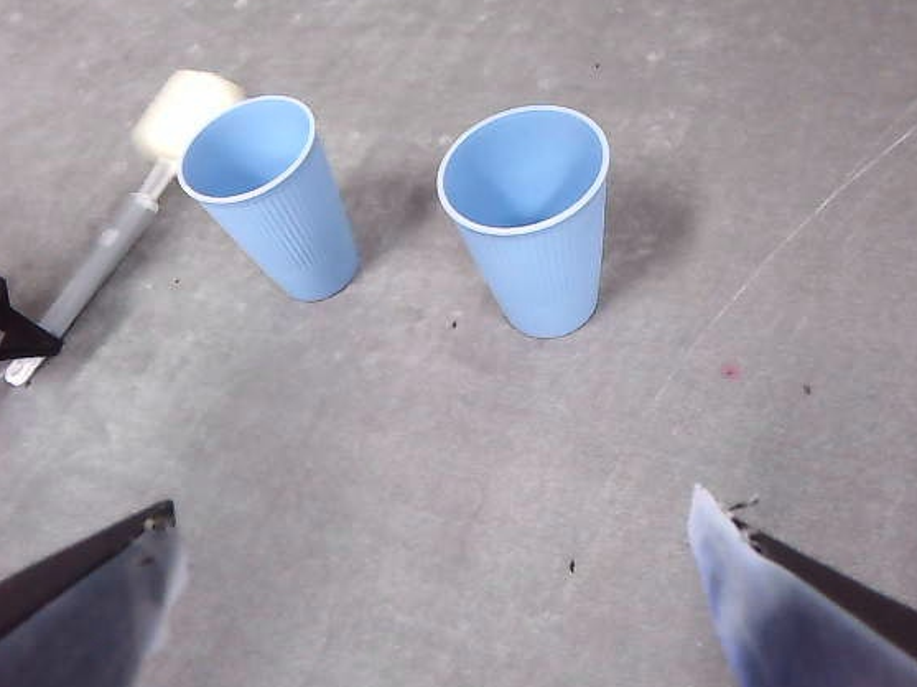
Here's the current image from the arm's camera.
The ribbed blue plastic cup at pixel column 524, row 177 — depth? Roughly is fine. Approx. 40 centimeters.
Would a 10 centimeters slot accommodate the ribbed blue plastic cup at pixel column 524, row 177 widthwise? Yes.
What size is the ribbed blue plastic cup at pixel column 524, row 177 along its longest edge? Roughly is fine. Approx. 12 centimeters.
